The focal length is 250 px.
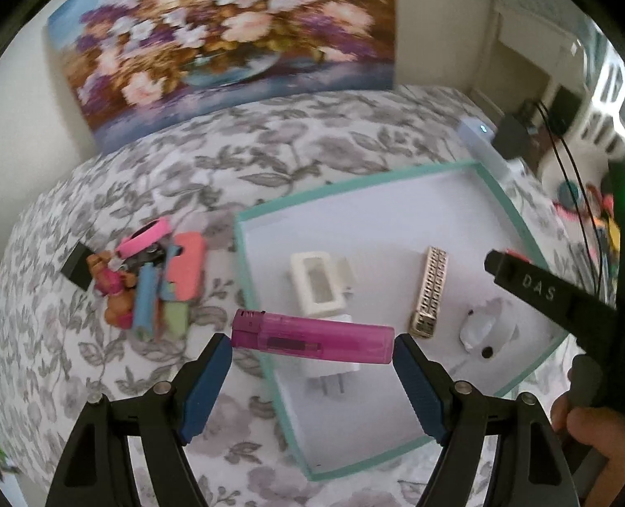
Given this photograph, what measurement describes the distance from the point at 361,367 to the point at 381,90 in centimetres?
44.7

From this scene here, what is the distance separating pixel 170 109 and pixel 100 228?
0.238 m

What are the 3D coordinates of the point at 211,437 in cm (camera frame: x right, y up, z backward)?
(-8.5, -15.3, -15.8)

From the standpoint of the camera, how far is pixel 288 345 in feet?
0.364

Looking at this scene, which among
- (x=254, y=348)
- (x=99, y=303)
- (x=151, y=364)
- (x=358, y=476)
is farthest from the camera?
(x=99, y=303)

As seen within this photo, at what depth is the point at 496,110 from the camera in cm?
37.7

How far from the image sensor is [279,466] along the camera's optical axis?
147mm

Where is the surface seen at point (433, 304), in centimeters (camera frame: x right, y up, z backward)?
(9.9, -4.1, -18.6)

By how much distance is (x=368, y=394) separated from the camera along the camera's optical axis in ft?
0.563

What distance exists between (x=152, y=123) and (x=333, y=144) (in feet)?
1.118

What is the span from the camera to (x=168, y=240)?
249mm

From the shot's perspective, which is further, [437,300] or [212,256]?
[212,256]

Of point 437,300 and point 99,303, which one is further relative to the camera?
point 99,303

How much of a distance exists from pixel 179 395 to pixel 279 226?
0.637 ft

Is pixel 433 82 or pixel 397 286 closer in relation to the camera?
pixel 397 286

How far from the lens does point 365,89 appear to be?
37.9cm

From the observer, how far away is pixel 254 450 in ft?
0.505

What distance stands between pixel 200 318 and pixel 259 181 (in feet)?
0.526

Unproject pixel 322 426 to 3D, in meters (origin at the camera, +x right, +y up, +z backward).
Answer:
(0.008, -0.133, -0.162)

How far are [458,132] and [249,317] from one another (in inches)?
15.61

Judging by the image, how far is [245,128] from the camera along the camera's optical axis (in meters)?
0.331

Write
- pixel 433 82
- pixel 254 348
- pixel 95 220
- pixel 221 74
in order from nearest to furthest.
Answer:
pixel 254 348 → pixel 95 220 → pixel 221 74 → pixel 433 82

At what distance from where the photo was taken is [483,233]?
0.232m
